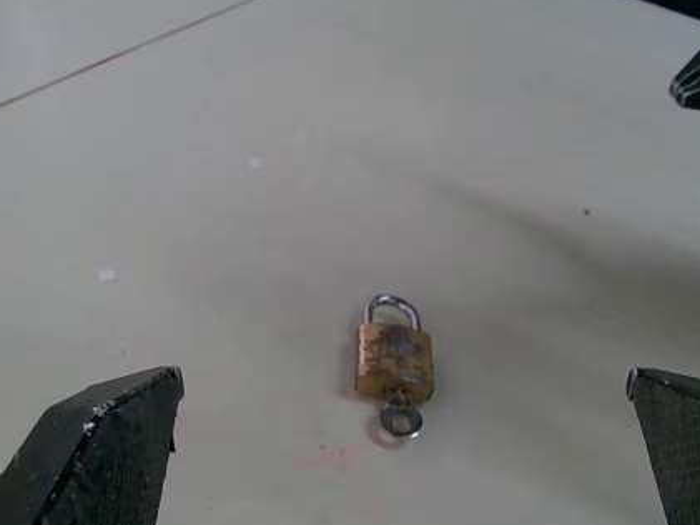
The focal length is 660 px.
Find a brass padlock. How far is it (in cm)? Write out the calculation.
Location: (396, 366)
Endpoints: (358, 365), (431, 365)
Size in pixels = 431 − 358 = 73 px
True size ≈ 2.2 cm
Depth = focal length × true size / size in pixels = 660 × 2.2 / 73 = 19.9 cm
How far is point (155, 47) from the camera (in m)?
0.321
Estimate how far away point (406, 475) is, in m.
0.169
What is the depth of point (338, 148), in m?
0.283
